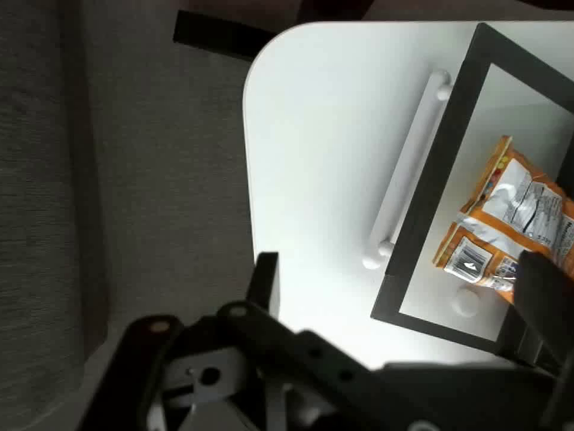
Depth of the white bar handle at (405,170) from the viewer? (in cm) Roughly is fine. Roughly 41 cm.
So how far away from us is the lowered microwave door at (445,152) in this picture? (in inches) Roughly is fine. Approximately 15 in.
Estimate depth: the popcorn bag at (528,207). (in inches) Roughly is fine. 15 in, roughly.
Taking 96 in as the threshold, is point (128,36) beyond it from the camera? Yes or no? No
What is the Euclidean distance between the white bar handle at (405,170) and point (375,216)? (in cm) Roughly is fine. That's roughly 6 cm.
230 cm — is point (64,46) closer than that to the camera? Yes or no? Yes
